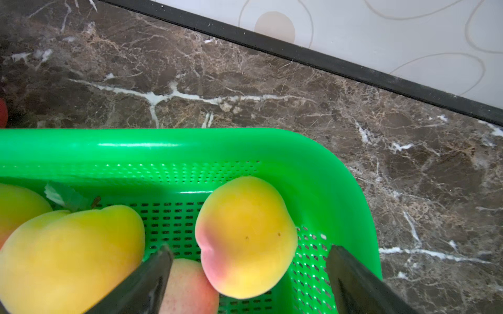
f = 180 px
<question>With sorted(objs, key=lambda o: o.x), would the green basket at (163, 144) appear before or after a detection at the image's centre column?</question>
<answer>before</answer>
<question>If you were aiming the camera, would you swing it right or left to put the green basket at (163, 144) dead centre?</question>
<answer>left</answer>
